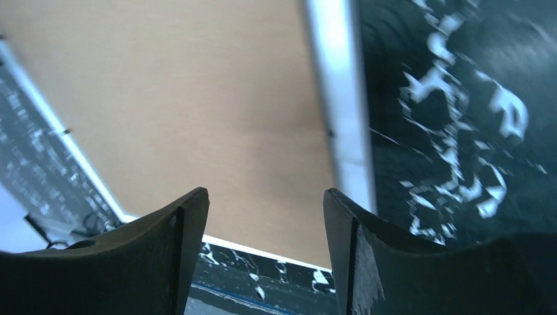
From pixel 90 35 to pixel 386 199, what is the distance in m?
0.252

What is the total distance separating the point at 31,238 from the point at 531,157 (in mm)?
959

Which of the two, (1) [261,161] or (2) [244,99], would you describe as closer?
(2) [244,99]

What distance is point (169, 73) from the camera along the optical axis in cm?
20.4

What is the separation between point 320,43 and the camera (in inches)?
5.75

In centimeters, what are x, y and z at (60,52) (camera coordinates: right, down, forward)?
(-19.1, -9.4, 24.6)

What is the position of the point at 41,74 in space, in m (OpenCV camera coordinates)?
(-0.235, -0.085, 0.279)

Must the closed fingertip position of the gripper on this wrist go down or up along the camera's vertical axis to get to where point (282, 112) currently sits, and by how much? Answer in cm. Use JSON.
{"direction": "up", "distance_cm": 4.9}

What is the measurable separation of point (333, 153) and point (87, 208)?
1.520 ft

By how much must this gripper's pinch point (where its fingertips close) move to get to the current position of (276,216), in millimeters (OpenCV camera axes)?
(5, 32, 100)

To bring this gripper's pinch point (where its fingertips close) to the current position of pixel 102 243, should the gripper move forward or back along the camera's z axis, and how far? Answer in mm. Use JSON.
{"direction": "back", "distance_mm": 74}

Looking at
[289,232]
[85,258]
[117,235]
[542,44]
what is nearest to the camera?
[85,258]

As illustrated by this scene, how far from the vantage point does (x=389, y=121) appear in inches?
6.27

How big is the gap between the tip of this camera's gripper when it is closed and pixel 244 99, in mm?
73

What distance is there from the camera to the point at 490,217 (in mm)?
165

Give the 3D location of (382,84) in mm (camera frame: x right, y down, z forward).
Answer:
(55, -40, 150)

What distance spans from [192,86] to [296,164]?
0.305 feet

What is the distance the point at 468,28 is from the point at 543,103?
47 millimetres

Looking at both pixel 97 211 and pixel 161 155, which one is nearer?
pixel 161 155

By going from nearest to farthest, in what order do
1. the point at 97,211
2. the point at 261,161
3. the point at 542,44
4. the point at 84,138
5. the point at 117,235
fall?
the point at 117,235 < the point at 542,44 < the point at 261,161 < the point at 84,138 < the point at 97,211

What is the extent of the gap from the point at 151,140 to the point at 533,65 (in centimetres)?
26.6

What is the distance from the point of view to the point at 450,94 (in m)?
0.138

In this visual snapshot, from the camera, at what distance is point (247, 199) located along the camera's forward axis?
0.250m

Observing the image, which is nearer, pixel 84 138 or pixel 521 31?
pixel 521 31

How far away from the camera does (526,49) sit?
11.7 centimetres

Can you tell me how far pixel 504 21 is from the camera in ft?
0.375

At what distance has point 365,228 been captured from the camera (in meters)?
0.087
